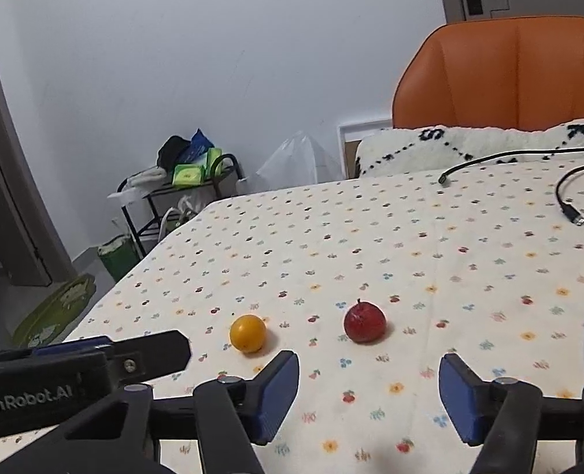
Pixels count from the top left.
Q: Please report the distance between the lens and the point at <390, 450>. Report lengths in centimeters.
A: 18.0
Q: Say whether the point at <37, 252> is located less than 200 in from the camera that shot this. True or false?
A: true
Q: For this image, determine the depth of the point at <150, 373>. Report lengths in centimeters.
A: 16.4
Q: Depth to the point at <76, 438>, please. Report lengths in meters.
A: 0.071
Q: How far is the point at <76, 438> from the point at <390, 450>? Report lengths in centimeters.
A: 15.3
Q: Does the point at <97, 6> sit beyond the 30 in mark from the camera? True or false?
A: true
